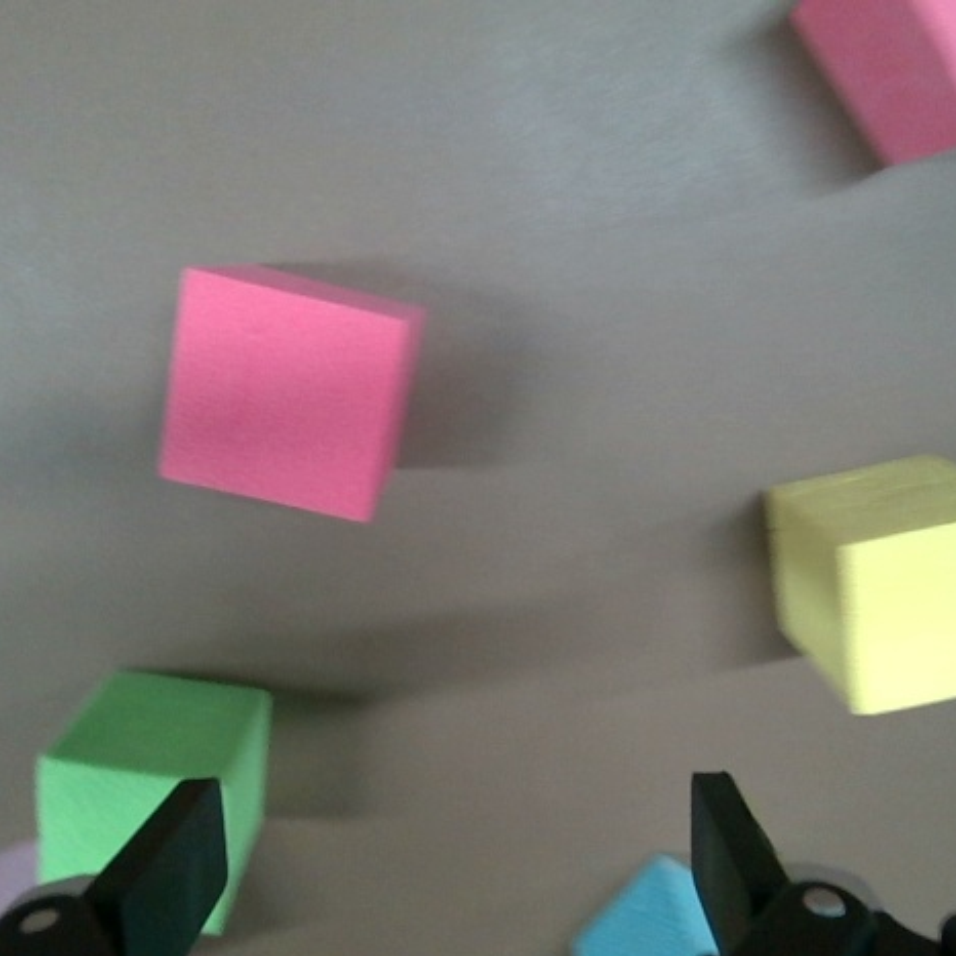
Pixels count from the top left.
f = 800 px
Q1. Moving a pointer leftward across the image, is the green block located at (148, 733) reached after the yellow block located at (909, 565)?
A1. yes

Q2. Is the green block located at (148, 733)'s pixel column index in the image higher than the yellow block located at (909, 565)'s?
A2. no

